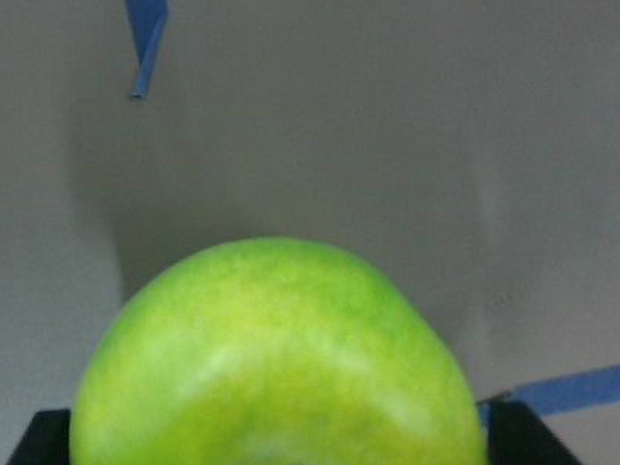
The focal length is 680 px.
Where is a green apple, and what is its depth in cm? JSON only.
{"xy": [268, 388], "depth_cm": 12.2}
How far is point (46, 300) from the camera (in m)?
0.177
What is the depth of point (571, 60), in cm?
16.5
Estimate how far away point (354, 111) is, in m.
0.168
